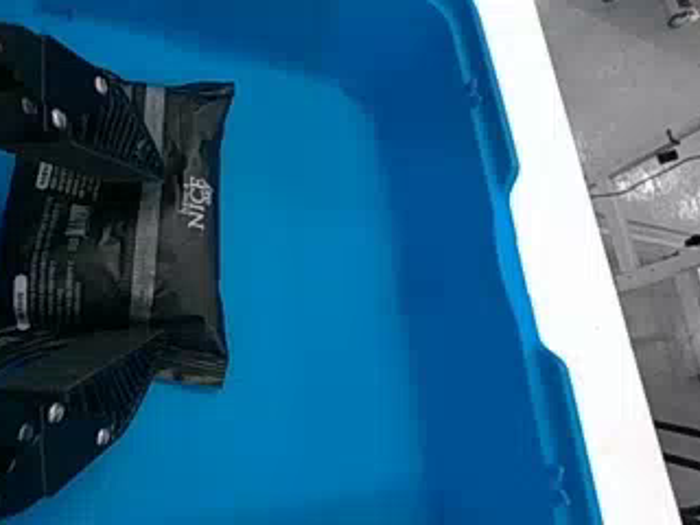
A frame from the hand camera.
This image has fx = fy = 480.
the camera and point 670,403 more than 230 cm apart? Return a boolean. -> false
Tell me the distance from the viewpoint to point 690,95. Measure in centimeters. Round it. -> 269 cm
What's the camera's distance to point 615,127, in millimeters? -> 2165 mm
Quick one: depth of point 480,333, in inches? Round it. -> 9 in
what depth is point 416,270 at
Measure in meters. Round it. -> 0.25 m
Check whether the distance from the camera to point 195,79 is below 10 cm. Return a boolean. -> false
